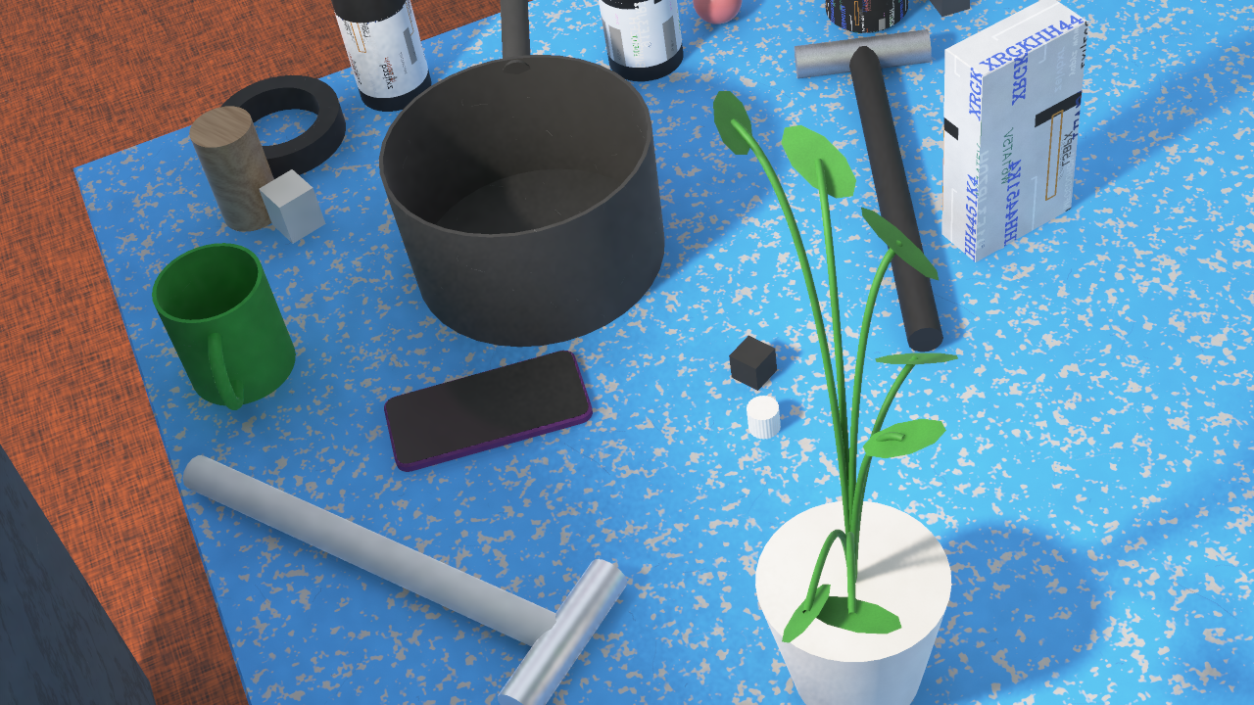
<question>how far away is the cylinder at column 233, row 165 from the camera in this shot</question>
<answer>Roughly 1.32 m</answer>
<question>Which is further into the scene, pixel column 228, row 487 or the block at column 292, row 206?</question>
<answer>The block at column 292, row 206</answer>
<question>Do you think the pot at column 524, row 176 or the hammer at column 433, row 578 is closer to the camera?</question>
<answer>The hammer</answer>
